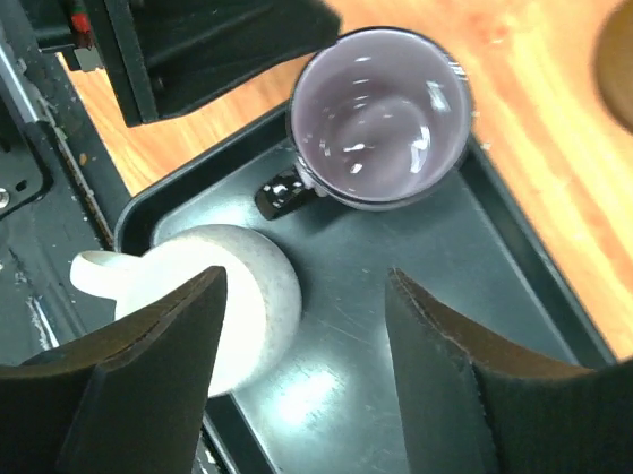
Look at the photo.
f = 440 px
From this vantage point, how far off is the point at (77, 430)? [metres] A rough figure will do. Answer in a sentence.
The range from the camera to the point at (77, 430) is 0.06 metres.
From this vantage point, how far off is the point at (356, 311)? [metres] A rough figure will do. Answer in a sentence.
The range from the camera to the point at (356, 311) is 0.30 metres.
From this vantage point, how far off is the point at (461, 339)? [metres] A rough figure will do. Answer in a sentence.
The range from the camera to the point at (461, 339) is 0.09 metres.
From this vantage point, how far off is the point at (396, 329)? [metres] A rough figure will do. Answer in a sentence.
The range from the camera to the point at (396, 329) is 0.13 metres.
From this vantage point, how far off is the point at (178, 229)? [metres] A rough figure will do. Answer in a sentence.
The range from the camera to the point at (178, 229) is 0.31 metres.
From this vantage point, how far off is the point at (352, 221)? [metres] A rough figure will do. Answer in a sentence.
The range from the camera to the point at (352, 221) is 0.30 metres.
